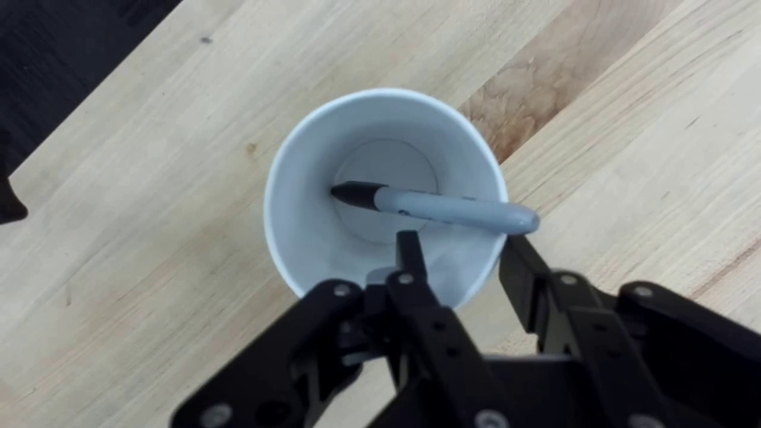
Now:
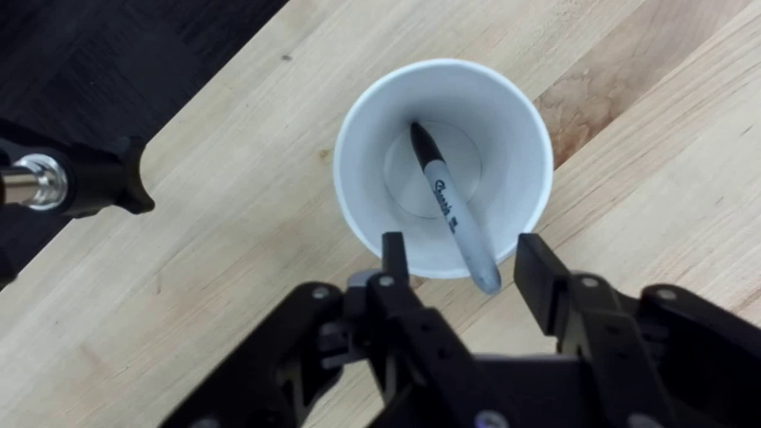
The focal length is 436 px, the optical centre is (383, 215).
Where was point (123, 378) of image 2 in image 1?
[31, 401]
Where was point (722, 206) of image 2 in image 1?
[668, 201]
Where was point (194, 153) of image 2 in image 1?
[103, 148]
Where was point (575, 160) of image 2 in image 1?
[520, 154]
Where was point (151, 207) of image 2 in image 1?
[23, 215]
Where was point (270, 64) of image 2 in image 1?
[188, 47]
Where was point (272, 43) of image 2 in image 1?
[189, 23]
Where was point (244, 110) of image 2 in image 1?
[160, 99]
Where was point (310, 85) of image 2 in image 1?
[234, 71]
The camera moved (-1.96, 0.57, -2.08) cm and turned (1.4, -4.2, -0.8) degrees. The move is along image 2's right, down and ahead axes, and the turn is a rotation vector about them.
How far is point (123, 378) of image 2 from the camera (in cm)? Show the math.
Match in image 1: (31, 401)
Lens distortion: small
Without the rotation = (31, 401) rotated by (-1.4, 4.2, 0.8) degrees = (75, 399)
Disparity in x = 75 - 123 = -48 px
Pixels from centre = 75 - 383 = -308 px
Depth = (focal length · move right - pixels from centre · move ahead) / disparity = (436 · (-1.96) - (-308) · (-2.08)) / (-48) = (-854.56 - 640.64) / (-48) = -1495.2 / (-48) = 31.2 cm
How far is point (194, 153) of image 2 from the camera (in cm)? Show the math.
Match in image 1: (103, 148)
Lens distortion: small
Without the rotation = (103, 148) rotated by (-1.4, 4.2, 0.8) degrees = (148, 158)
Disparity in x = 148 - 194 = -46 px
Pixels from centre = 148 - 383 = -235 px
Depth = (focal length · move right - pixels from centre · move ahead) / disparity = (436 · (-1.96) - (-235) · (-2.08)) / (-46) = (-854.56 - 488.8) / (-46) = -1343.36 / (-46) = 29.2 cm
